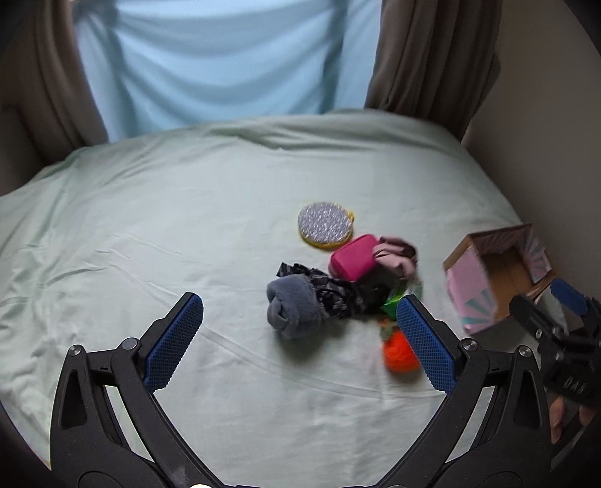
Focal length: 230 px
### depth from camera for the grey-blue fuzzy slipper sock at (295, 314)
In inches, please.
approx. 10.6 in

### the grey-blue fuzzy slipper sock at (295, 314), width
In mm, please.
approx. 67 mm

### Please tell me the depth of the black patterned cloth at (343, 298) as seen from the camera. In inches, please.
approx. 12.5 in

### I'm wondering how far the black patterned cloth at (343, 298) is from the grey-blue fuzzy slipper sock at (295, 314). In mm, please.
approx. 84 mm

